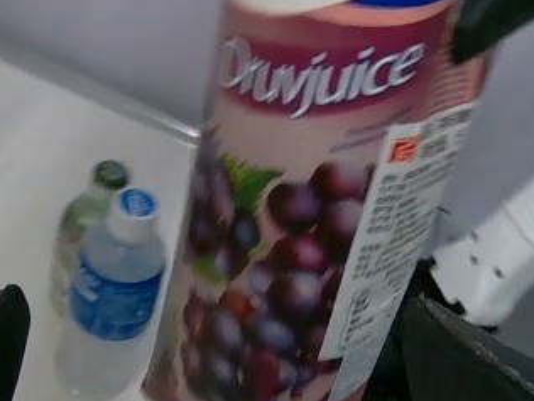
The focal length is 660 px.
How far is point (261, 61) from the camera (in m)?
0.169
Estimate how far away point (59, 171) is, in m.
0.708
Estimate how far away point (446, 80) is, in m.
0.172
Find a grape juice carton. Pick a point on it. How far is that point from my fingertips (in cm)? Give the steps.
Where the fingertips would meet: at (212, 309), depth ≈ 14.9 cm
Grape juice carton: at (340, 100), depth ≈ 16.6 cm
Forward = object depth - fingertip depth = 16.6 - 14.9 = 1.7 cm
Right of the fingertips ≈ 3.1 cm
Down from the fingertips ≈ -5.0 cm
Distance = √(forward² + right² + down²) = √(1.7² + 3.1² + (-5.0)²) = 6.1 cm
